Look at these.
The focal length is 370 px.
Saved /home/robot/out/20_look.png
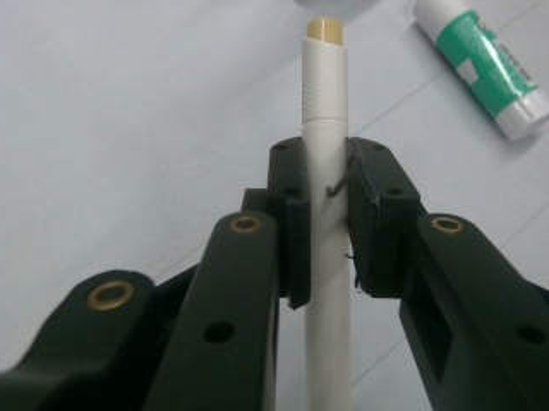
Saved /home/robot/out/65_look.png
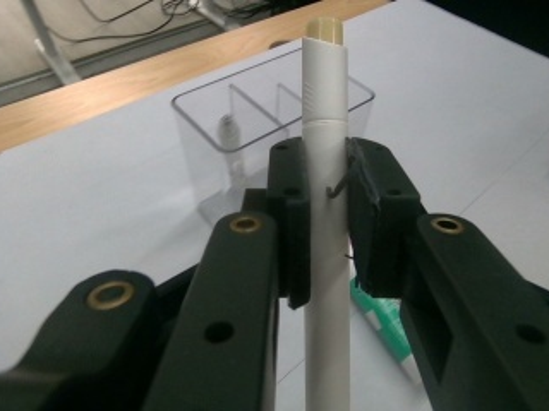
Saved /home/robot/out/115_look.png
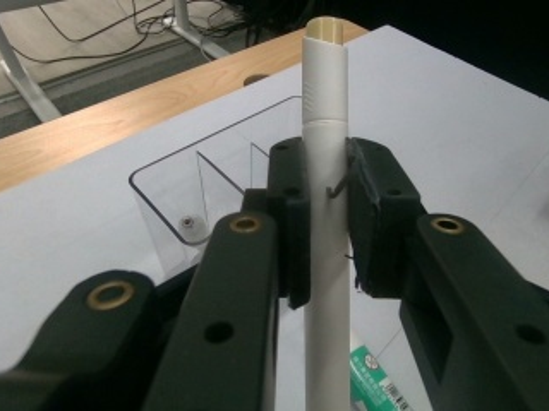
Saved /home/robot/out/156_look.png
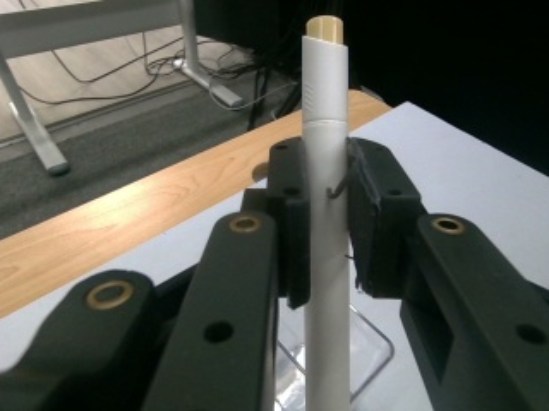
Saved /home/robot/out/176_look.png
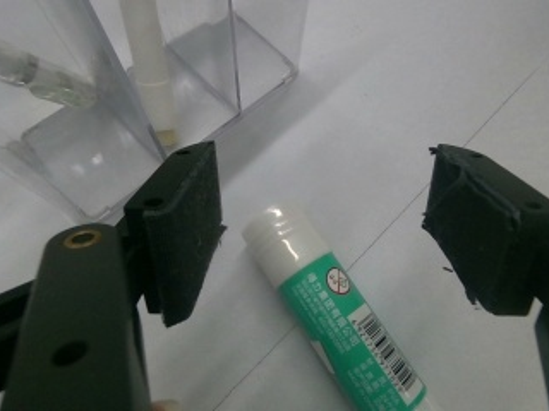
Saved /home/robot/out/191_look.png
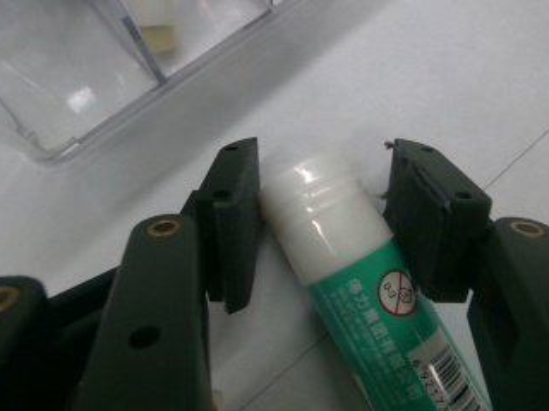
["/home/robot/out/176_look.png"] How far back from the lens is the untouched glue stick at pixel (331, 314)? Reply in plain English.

Depth: 4.9 in.

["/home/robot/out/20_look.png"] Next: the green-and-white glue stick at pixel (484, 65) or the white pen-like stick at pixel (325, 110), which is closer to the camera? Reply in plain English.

The white pen-like stick is closest.

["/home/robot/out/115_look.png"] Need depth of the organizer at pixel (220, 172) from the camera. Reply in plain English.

That's 8.4 in.

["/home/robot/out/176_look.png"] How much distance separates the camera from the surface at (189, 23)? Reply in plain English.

I'd estimate 4.5 in.

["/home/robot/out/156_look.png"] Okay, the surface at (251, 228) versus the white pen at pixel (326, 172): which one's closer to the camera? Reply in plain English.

That would be the surface at (251, 228).

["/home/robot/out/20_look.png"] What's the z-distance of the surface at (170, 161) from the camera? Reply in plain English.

Its depth is about 7.9 in.

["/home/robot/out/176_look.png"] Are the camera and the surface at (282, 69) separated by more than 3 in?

yes

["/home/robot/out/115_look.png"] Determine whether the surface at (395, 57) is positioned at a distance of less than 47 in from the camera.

yes

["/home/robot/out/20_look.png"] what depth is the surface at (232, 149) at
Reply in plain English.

Approximately 7.9 in.

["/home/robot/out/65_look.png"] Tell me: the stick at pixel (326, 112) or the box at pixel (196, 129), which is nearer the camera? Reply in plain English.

That would be the stick.

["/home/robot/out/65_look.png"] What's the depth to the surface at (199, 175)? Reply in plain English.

9.8 in from the camera.

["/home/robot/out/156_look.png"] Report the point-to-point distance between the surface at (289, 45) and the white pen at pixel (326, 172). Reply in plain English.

69.6 in or so.

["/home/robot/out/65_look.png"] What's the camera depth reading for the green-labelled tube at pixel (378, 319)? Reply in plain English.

Roughly 8.9 in from the viewpoint.

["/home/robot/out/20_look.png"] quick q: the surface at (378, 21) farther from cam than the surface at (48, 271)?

yes

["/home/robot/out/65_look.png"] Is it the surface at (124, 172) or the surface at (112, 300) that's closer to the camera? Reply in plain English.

The surface at (112, 300) is closest.

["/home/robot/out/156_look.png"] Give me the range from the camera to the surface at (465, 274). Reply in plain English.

2.5 in.

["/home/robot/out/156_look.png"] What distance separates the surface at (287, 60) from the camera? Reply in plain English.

Estimated at 70.4 in.

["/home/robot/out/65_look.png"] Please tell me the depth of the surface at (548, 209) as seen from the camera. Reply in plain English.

The surface at (548, 209) sits about 12.1 in away.

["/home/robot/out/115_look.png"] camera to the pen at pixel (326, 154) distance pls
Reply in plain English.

Maybe 4.1 in.

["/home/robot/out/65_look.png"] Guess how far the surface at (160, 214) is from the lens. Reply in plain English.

11.7 in or so.

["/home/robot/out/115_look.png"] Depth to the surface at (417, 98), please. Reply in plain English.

Depth: 17.5 in.

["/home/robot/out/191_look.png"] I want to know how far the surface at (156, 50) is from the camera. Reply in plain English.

It's roughly 4.5 in from the lens.

